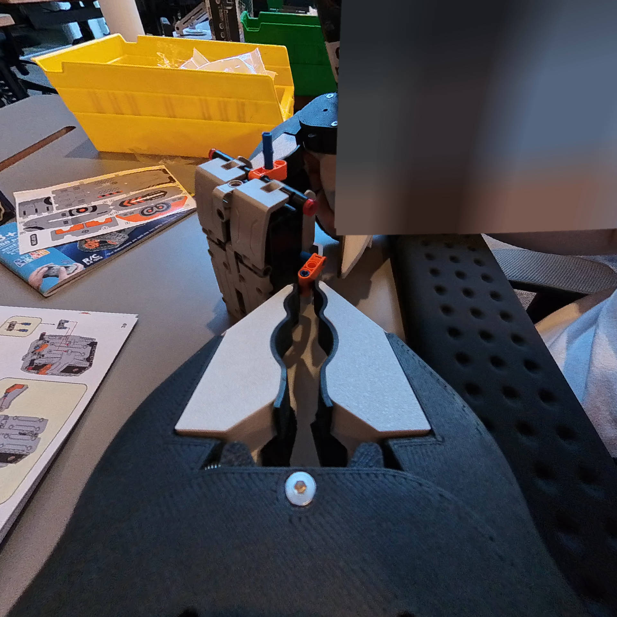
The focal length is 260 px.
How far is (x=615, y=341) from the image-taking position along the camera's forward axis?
0.632 feet

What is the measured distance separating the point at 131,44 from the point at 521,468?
0.725m

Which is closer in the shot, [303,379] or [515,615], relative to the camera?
[515,615]

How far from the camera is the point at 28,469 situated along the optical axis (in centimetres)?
13.9

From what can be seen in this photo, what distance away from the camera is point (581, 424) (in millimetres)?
154

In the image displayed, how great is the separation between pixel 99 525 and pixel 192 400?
1.13 inches

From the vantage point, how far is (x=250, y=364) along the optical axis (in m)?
0.083

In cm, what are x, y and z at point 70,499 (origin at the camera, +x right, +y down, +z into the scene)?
(-12.6, 10.1, 13.7)

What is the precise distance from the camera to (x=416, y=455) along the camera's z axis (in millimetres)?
59

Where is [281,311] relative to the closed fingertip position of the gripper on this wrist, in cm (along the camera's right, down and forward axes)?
(-1.1, 1.6, -4.5)

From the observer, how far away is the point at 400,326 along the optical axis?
21.8 cm

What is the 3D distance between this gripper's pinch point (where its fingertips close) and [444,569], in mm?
127

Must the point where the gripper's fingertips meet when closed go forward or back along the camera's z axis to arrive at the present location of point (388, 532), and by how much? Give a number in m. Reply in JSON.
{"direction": "back", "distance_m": 0.108}

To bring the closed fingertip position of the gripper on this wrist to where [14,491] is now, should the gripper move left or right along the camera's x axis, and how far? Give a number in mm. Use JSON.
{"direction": "left", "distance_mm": 150}

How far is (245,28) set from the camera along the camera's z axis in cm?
45.5

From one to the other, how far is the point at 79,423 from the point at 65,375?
0.038m

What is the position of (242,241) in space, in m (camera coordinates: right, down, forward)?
(-0.035, -0.035, 0.135)

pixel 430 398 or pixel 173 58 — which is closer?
pixel 430 398

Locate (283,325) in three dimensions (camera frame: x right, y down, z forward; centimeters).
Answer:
(-1.0, 0.7, 10.1)

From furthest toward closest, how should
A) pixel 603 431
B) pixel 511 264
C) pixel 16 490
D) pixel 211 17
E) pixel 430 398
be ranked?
pixel 211 17 > pixel 511 264 > pixel 603 431 > pixel 16 490 > pixel 430 398

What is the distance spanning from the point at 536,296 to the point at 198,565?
0.596m

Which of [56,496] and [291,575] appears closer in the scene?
[291,575]

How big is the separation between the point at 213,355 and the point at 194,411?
0.071ft

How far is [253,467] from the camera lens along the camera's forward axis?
0.054 metres

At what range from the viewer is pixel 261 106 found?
0.331 metres

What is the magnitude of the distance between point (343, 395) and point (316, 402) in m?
0.110

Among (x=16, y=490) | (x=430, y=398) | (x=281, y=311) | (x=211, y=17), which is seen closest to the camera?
(x=430, y=398)
